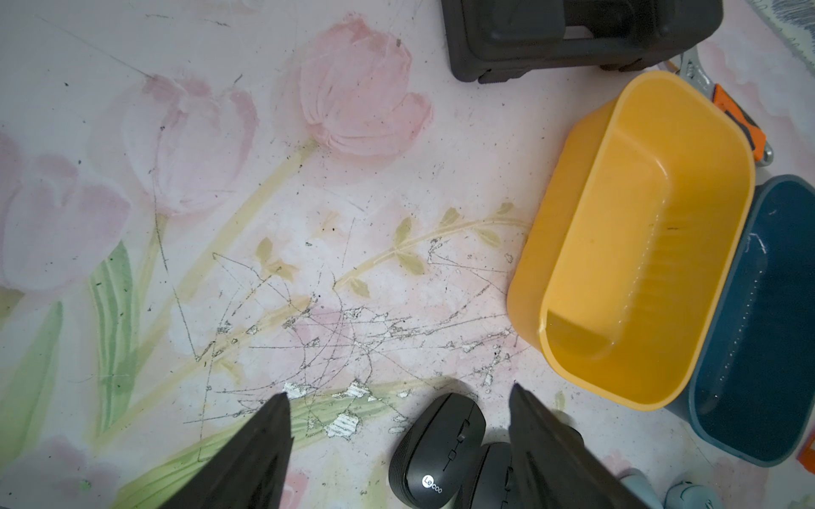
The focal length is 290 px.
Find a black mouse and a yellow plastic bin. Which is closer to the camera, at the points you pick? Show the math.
Black mouse: at (437, 451), depth ≈ 23.5 cm
Yellow plastic bin: at (615, 289), depth ≈ 29.8 cm
Compare the depths: 23.5 < 29.8
Closer: black mouse
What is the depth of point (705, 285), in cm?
25.2
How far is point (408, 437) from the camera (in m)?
0.245
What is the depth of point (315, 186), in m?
0.235
